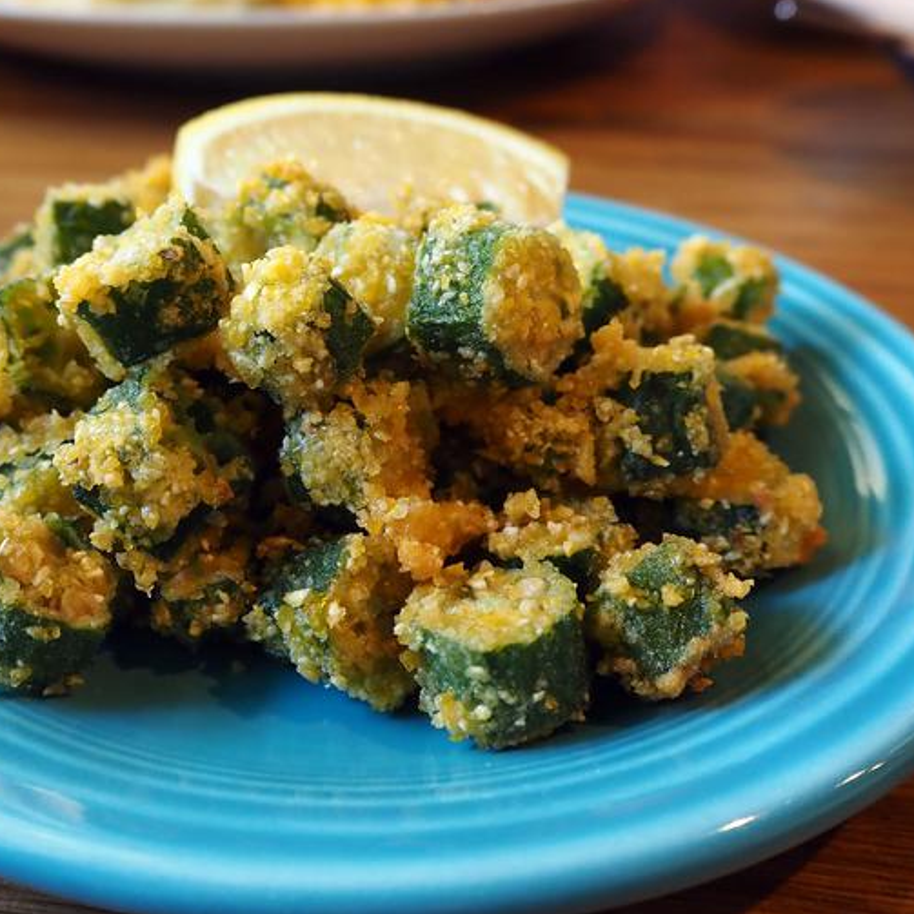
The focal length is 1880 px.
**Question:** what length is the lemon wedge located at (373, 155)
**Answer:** ~6.0cm

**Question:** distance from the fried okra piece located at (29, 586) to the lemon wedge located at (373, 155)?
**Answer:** ~9.4cm

